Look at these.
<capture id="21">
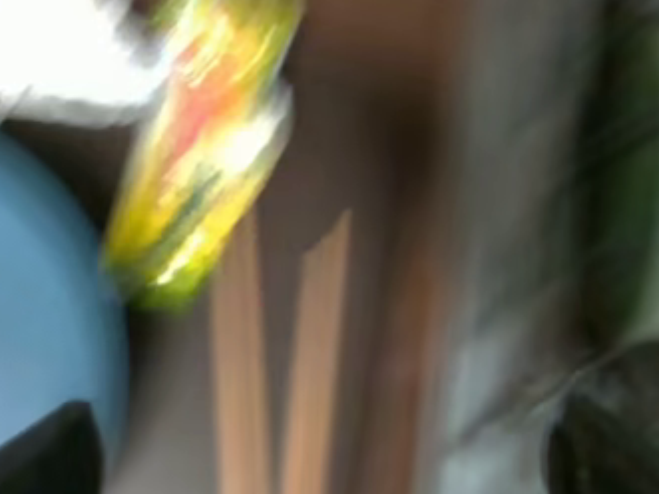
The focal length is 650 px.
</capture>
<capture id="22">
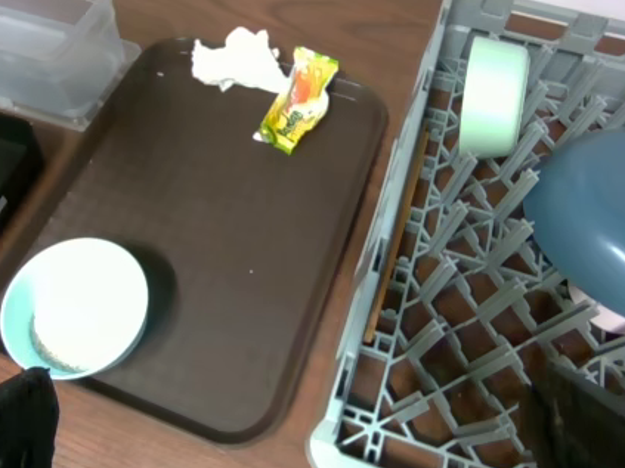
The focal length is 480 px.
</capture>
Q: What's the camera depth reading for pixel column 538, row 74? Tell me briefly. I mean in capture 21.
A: I'd estimate 10.3 inches.
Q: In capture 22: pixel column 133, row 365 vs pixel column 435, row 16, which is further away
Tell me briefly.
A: Pixel column 435, row 16 is farther.
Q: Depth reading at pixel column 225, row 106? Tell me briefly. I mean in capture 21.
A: 10.6 inches or so.
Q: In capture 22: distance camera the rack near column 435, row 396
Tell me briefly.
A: 15.7 inches from the camera.
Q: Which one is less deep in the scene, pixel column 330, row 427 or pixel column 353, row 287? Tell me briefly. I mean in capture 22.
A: Pixel column 330, row 427, I think.
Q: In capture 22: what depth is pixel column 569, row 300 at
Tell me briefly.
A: 17.4 inches, roughly.
